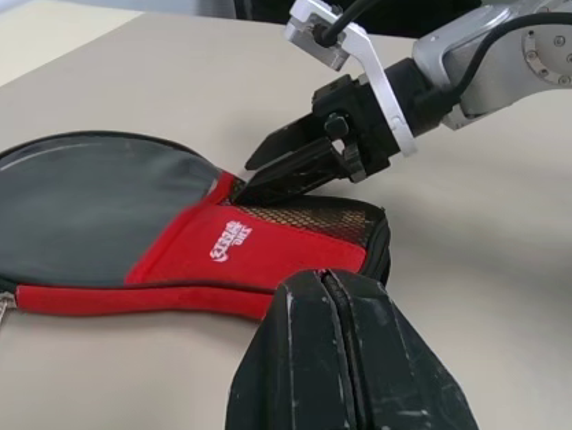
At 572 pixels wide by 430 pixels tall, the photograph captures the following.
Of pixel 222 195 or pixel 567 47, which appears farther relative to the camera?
pixel 222 195

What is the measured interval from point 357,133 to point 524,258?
131 millimetres

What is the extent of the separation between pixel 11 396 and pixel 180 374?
0.080 meters

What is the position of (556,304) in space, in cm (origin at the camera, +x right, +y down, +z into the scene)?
(15.3, 5.1, 30.5)

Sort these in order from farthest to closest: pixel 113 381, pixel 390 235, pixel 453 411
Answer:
pixel 390 235
pixel 113 381
pixel 453 411

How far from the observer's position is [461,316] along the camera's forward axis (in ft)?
0.969

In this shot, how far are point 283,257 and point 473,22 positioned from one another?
17.0cm

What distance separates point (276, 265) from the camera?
302mm

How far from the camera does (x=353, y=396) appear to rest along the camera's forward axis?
62 mm

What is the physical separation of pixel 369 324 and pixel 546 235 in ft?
1.081

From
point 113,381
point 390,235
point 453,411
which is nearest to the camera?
point 453,411

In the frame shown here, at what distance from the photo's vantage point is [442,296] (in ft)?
1.012

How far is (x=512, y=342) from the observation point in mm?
280

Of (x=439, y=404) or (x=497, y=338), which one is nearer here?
(x=439, y=404)

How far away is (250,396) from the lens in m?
0.068

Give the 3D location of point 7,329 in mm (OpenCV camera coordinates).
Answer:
(-150, 61, 285)

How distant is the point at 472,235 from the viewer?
0.357 metres

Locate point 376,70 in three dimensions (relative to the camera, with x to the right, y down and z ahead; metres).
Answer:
(0.049, -0.079, 0.302)

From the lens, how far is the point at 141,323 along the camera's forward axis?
0.945 ft

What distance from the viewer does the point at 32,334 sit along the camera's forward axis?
0.922 ft

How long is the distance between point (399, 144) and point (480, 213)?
10.4 cm

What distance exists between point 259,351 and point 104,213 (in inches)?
12.11

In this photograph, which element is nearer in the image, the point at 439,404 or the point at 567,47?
the point at 439,404
